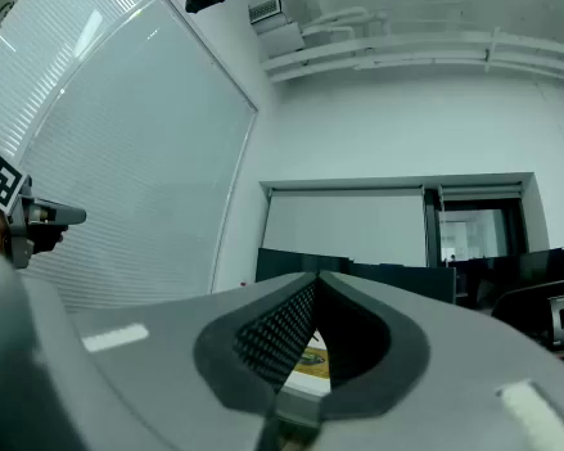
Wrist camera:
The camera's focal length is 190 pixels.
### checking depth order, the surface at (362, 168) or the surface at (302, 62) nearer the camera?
The surface at (362, 168) is the nearer one.

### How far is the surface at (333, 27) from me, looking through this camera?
The depth is 1006 mm.

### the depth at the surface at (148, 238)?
Approximately 951 mm.

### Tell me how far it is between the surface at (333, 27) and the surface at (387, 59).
About 526 mm apart.

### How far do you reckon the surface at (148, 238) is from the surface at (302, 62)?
~1951 mm

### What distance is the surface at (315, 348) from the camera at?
Approximately 888 mm.

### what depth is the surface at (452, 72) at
939 mm.

